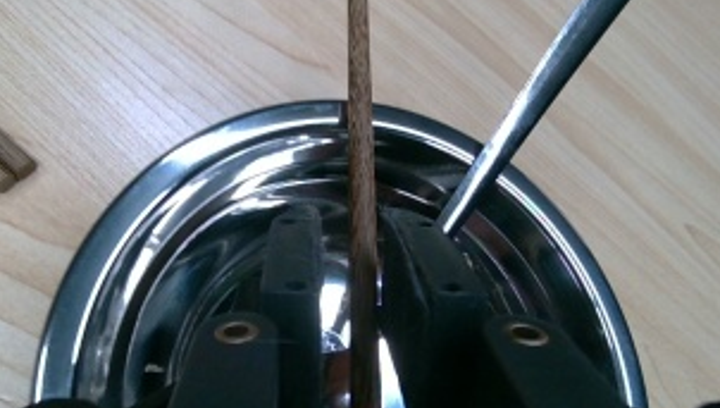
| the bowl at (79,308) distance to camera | 3.7 inches |
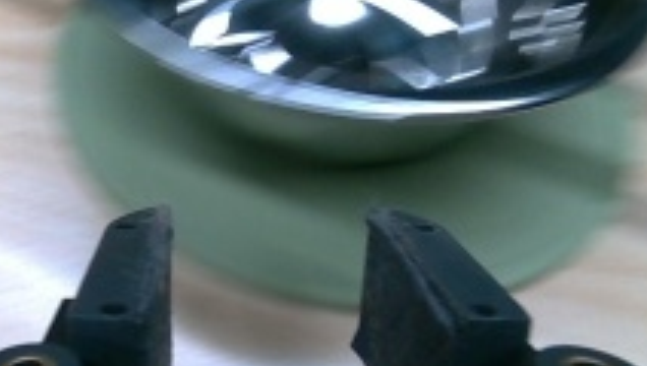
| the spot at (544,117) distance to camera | 7.6 inches |
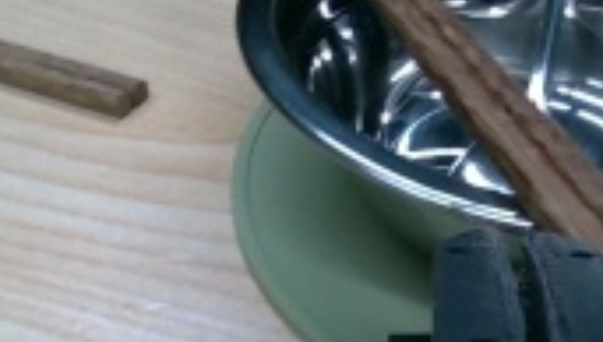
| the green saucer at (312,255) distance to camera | 7.1 inches |
